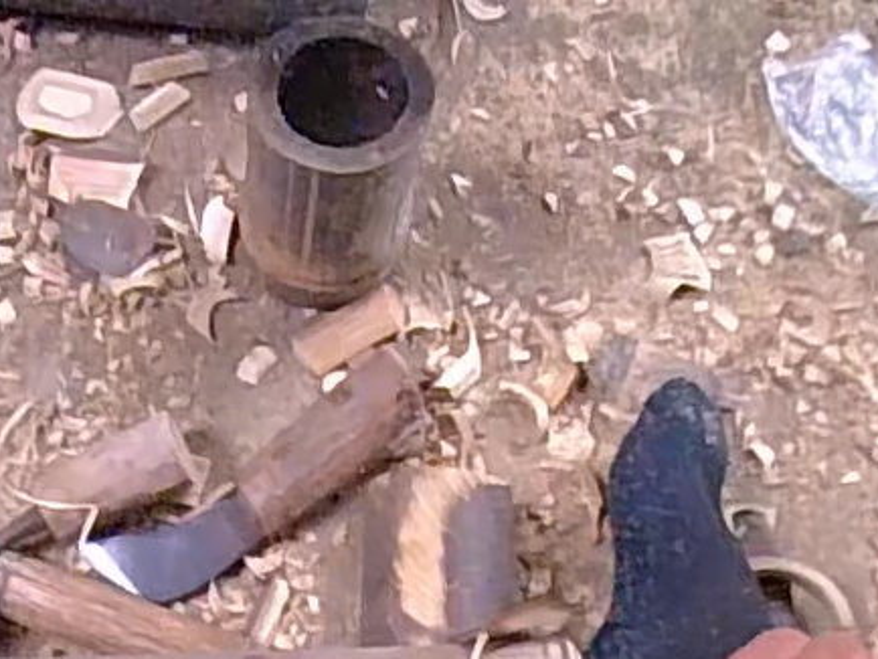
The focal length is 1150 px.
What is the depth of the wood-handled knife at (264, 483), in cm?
61.2
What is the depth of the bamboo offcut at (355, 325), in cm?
66.8
